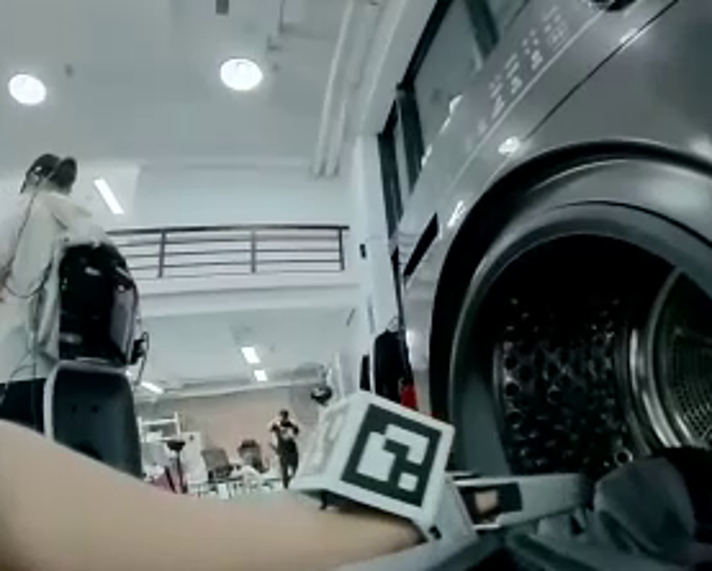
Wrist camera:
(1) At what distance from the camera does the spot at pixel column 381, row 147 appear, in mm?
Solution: Roughly 5427 millimeters.
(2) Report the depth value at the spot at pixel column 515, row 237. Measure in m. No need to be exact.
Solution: Roughly 0.32 meters.
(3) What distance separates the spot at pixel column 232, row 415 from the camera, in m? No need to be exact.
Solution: Roughly 5.97 meters.
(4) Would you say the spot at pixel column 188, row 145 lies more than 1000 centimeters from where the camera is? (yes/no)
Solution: No.
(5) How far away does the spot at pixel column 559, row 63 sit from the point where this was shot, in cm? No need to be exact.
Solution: Roughly 24 centimeters.
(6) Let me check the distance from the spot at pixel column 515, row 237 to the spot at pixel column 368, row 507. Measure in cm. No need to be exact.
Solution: Roughly 24 centimeters.
